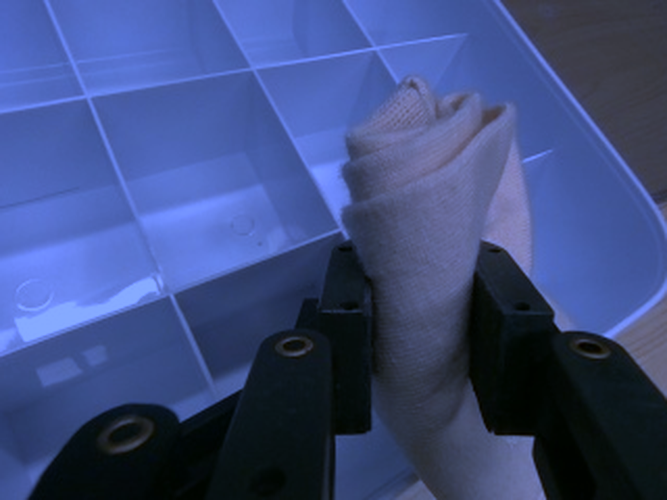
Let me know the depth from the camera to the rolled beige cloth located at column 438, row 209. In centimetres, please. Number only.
7.6
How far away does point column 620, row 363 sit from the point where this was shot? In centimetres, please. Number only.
6.1
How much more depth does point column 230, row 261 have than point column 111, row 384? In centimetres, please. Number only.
3.1
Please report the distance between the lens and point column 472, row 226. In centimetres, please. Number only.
8.0
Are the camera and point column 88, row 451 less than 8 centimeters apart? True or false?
true
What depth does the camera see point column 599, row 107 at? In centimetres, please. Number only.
32.4
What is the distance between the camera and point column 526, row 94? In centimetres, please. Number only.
21.5
